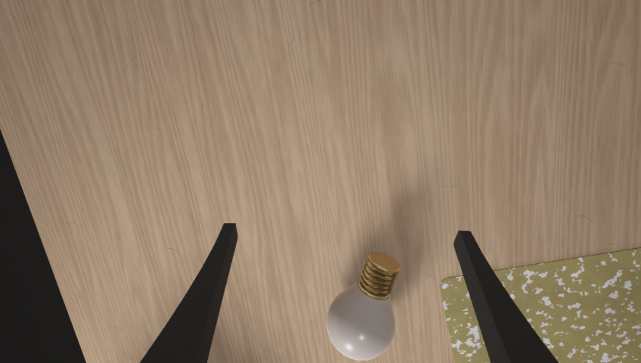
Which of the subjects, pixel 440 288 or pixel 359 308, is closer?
pixel 359 308

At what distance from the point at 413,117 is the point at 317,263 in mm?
145

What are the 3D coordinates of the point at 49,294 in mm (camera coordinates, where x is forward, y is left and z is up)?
(1560, 1179, -492)

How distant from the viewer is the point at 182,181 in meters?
0.305

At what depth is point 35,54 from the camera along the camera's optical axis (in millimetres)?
292

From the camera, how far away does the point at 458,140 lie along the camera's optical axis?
0.872 ft

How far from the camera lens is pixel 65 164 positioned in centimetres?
31.6

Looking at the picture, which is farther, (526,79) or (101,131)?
(101,131)

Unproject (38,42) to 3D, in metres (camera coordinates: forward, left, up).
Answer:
(0.289, 0.227, 0.112)

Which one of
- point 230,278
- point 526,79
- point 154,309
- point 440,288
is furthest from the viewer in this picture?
point 154,309

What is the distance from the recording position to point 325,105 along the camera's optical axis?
27.2 cm

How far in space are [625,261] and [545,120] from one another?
128 mm

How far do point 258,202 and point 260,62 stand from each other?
0.112 m

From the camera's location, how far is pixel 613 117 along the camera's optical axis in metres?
0.248

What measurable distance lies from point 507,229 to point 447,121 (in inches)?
3.86

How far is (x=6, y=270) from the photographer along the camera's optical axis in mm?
1555

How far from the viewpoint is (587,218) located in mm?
269

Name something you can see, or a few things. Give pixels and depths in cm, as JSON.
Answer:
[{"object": "bulb", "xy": [365, 311], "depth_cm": 26.4}]
